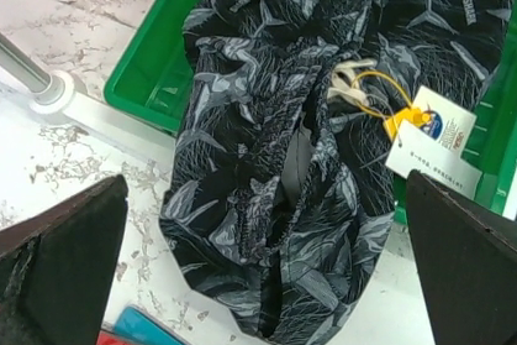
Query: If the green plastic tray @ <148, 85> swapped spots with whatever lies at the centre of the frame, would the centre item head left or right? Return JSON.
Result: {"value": "left"}
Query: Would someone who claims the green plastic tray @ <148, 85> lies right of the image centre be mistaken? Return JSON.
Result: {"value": "yes"}
